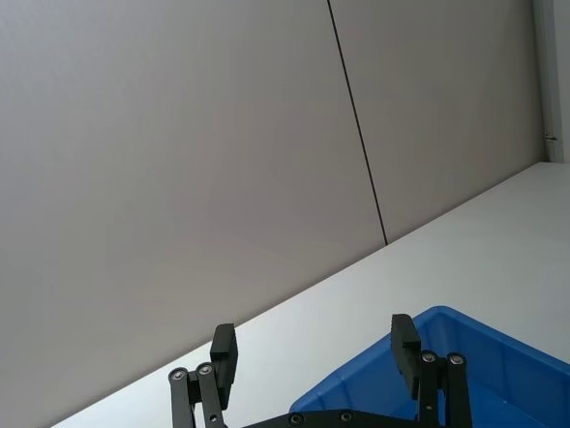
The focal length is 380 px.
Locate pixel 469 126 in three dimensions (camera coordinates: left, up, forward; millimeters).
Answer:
(-339, 161, 685)

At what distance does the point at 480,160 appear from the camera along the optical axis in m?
0.713

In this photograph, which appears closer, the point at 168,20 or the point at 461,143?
the point at 168,20

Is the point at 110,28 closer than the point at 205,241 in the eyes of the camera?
Yes

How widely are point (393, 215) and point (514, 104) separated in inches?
13.61

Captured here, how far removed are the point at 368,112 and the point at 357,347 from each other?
0.350 meters

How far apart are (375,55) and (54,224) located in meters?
0.499

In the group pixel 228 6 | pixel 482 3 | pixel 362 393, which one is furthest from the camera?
pixel 482 3

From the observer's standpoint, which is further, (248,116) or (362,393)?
(248,116)

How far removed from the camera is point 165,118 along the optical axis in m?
0.475

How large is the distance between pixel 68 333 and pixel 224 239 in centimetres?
22.0

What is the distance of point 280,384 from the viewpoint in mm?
424

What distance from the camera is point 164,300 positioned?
513 millimetres

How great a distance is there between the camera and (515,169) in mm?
758

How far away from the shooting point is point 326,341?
467 mm

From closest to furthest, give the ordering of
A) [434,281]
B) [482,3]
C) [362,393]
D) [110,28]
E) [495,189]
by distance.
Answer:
[362,393] < [110,28] < [434,281] < [482,3] < [495,189]

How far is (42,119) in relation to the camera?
423 millimetres

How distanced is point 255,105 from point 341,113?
0.449 ft

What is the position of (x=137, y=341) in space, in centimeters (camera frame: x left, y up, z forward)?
(19.4, -16.7, 50.8)

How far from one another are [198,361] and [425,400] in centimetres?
41.5

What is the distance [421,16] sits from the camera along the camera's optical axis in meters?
0.599

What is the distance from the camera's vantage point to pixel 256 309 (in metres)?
0.574

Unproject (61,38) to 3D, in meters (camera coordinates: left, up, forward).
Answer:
(0.247, 0.194, 0.417)
